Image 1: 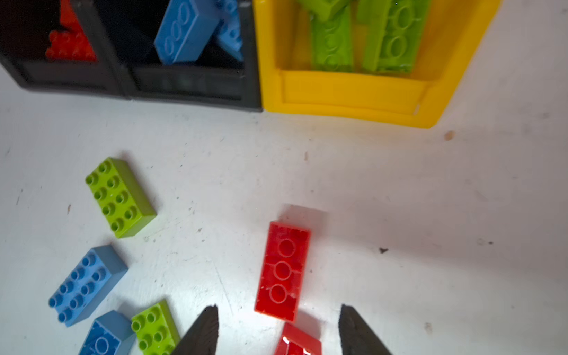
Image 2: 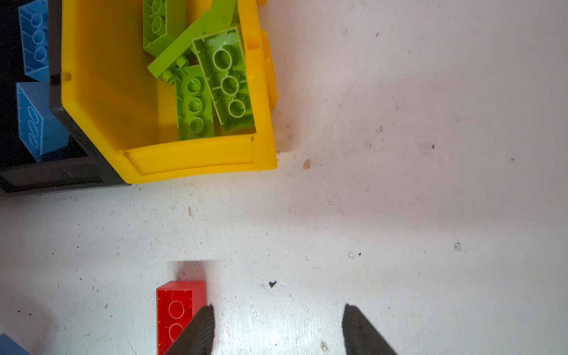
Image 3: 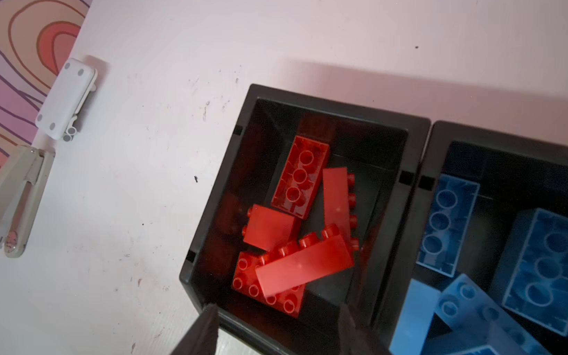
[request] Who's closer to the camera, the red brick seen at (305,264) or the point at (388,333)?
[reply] The closer one is the point at (388,333).
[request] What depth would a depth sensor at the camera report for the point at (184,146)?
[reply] That's 27.8 cm.
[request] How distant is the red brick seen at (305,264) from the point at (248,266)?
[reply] Straight line: 7.4 cm.
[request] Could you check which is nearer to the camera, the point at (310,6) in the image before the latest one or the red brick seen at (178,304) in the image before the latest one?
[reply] Going with the red brick seen at (178,304) in the image before the latest one.
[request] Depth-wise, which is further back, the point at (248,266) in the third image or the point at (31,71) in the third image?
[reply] the point at (31,71) in the third image
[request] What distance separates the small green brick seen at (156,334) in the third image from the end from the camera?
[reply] About 19.1 cm.
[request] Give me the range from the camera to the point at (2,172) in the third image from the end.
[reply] About 24.8 cm from the camera.
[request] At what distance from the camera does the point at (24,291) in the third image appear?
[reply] 30.5 cm from the camera.
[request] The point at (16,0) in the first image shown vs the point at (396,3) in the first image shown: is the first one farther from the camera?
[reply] Yes
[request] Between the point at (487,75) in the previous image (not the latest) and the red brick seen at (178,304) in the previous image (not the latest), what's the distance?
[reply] Estimated: 29.1 cm.
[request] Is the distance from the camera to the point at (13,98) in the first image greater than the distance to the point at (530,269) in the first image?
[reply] Yes
